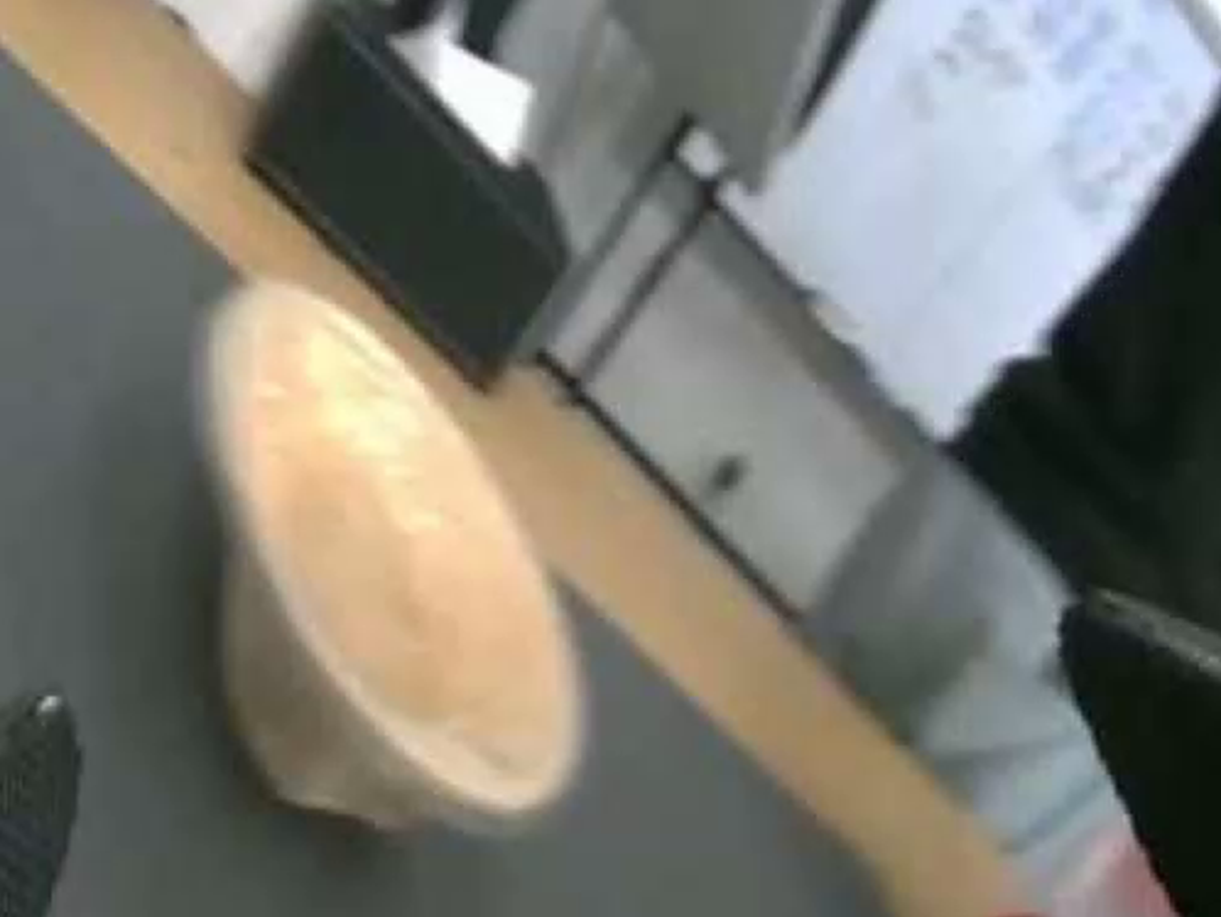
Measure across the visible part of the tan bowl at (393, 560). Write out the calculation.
Actual size ≈ 18.0 cm
Edges: (376, 337), (414, 818)
Size in pixels = √((414 - 376)² + (818 - 337)²) = 482 px
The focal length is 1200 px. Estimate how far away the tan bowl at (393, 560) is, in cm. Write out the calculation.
Distance = focal length · actual size / size in pixels = 1200 · 18.0 / 482 = 44.8 cm
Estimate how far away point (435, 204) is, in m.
0.745
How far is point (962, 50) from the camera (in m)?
2.670
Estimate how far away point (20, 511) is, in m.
0.376
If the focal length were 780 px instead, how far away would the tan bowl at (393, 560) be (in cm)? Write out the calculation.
Distance = focal length · actual size / size in pixels = 780 · 18.0 / 482 = 29.1 cm
